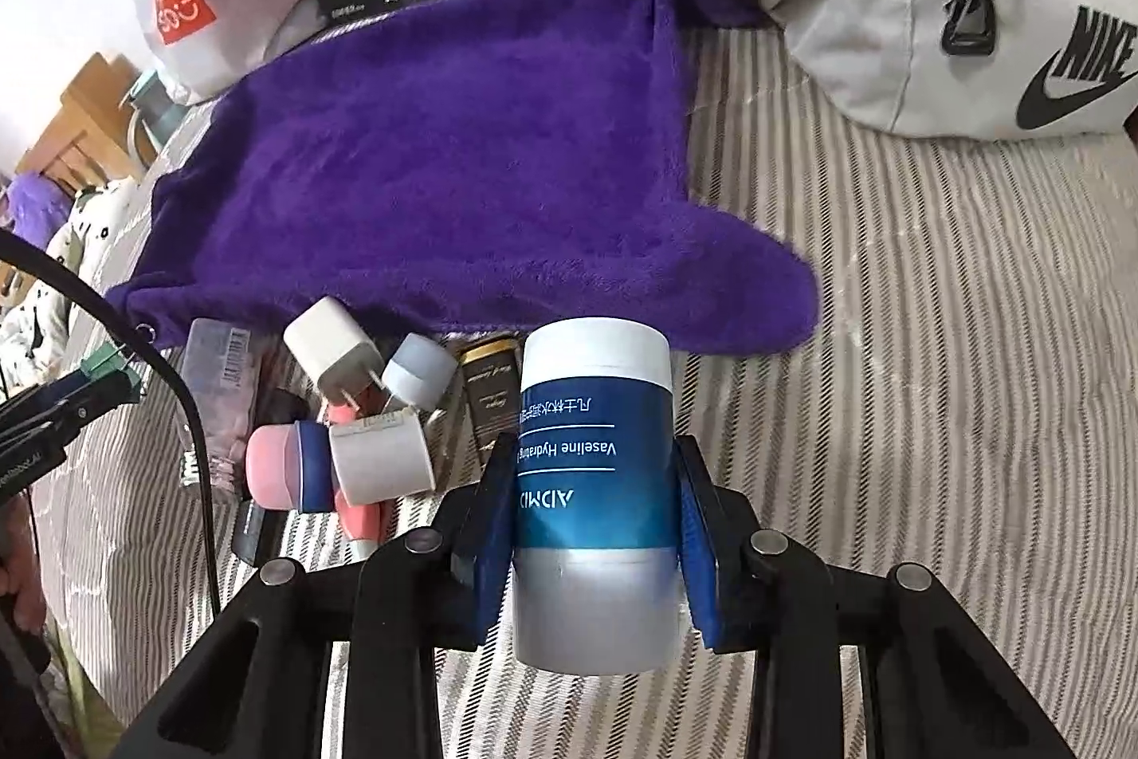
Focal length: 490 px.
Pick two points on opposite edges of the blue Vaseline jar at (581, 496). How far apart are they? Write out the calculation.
True size ≈ 3.3 cm
Opposite edges: (517, 496), (677, 497)
Apparent size = √((677 − 517)² + (497 − 496)²) = 160 px
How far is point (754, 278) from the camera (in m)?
0.15
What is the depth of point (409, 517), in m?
0.16
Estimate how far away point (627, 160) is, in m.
0.20
